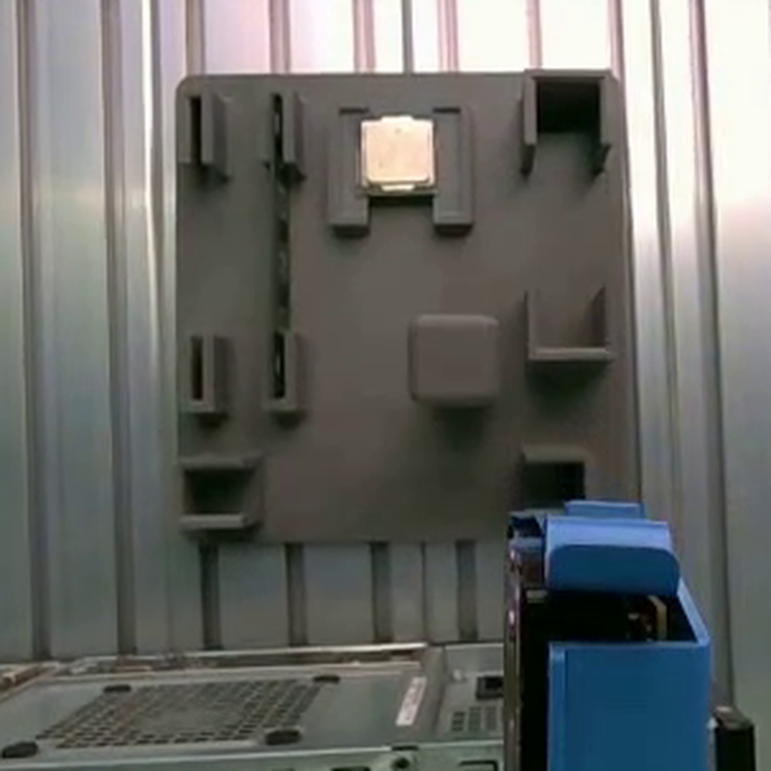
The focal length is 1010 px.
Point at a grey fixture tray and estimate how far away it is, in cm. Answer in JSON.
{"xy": [408, 243], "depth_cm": 46.2}
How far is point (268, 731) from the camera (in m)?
0.317
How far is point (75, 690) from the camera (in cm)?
39.1
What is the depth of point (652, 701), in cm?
12.2
